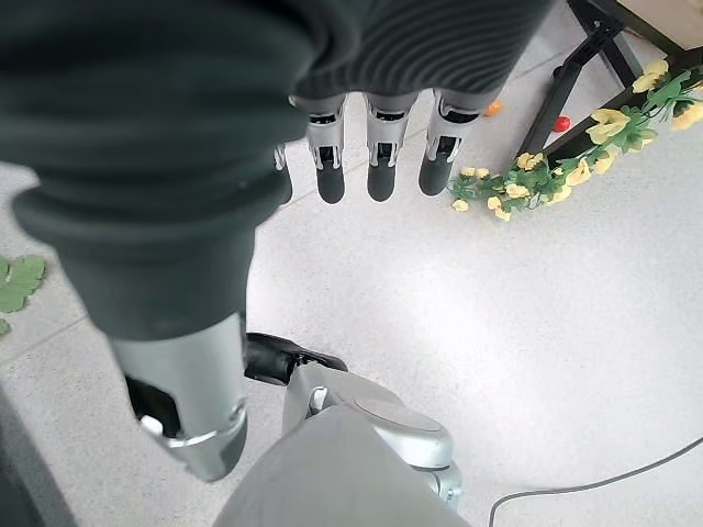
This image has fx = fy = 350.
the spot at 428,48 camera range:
0.073 m
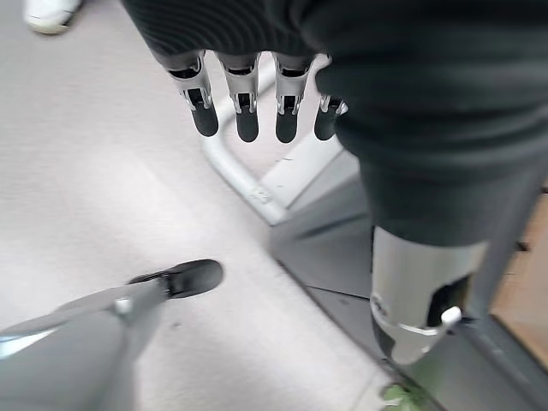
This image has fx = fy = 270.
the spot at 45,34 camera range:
0.587 m
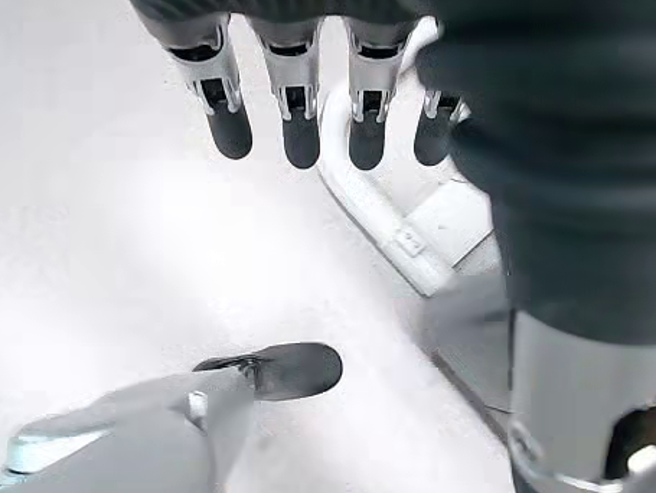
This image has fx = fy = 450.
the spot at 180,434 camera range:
0.200 m
